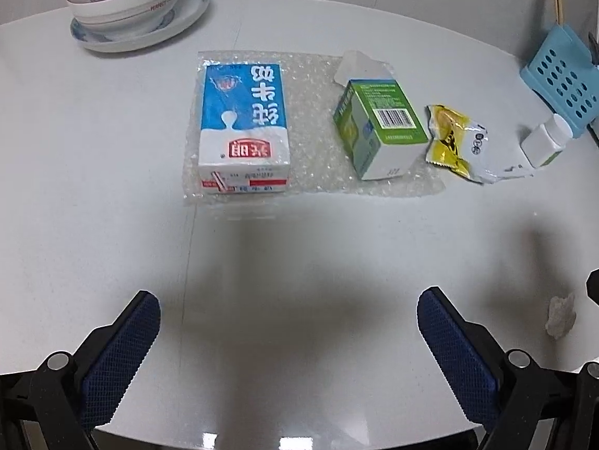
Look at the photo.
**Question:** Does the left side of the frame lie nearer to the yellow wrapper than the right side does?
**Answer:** no

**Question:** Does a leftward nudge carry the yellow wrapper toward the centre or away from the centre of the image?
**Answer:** toward the centre

